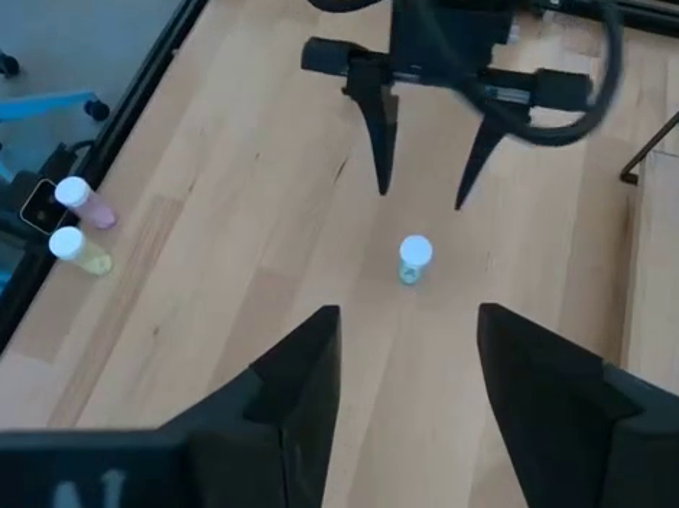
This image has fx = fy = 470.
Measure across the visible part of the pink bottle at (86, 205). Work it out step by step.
True span ≈ 6.2 cm
Endpoints: (62, 181), (108, 227)
Apparent span = √((108 - 62)² + (227 - 181)²) = 65 px
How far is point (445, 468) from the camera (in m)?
0.38
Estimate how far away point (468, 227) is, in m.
0.46
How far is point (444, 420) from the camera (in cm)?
39.1
